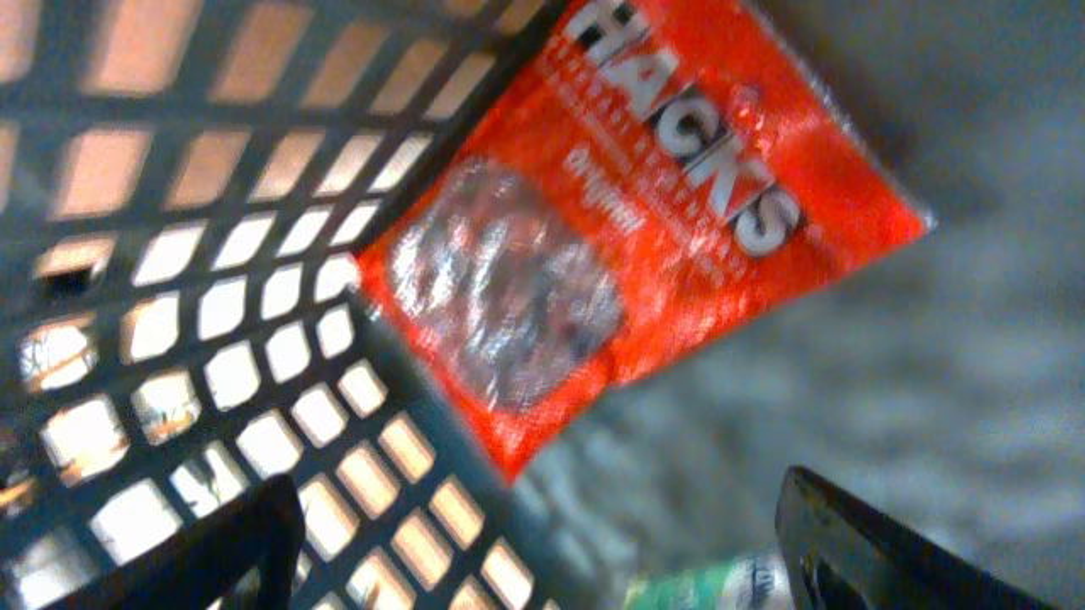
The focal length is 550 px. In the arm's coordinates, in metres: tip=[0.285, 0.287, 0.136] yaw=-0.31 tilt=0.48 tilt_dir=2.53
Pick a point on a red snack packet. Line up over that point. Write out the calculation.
Red snack packet: pixel (662, 194)
Going straight down, the gripper lands at: (673, 330)
Error right in the image ≈ -0.006 m
Error up in the image ≈ 0.043 m
Image right, in the arm's axes = (cos(yaw), sin(yaw)) = (cos(-0.31), sin(-0.31)) = (0.952, -0.305)
Image up, in the arm's axes = (-sin(yaw), cos(yaw)) = (0.305, 0.952)
Move = error right * image right + error up * image up = -0.006 * (0.952, -0.305) + 0.043 * (0.305, 0.952) = (0.007, 0.043) m
Target = tip + move = (0.285, 0.287) + (0.007, 0.043) = (0.292, 0.330) m
Distance to move = sqrt(0.007^2 + 0.043^2) = 0.044 m
Lined up before the move (within 0.02 m)? 0.044 >= 0.02, so no
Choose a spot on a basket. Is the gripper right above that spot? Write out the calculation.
Basket: pixel (231, 129)
Going straight down, the gripper lands at: (673, 330)
Error right in the image ≈ -0.093 m
Error up in the image ≈ 0.061 m
Image right, in the arm's axes = (cos(yaw), sin(yaw)) = (cos(-0.31), sin(-0.31)) = (0.952, -0.305)
Image up, in the arm's axes = (-sin(yaw), cos(yaw)) = (0.305, 0.952)
Move = error right * image right + error up * image up = -0.093 * (0.952, -0.305) + 0.061 * (0.305, 0.952) = (-0.070, 0.086) m
Target = tip + move = (0.285, 0.287) + (-0.070, 0.086) = (0.215, 0.373) m
Distance to move = sqrt((-0.070)^2 + 0.086^2) = 0.111 m
Lined up (within 0.02 m)? 0.111 >= 0.02, so no
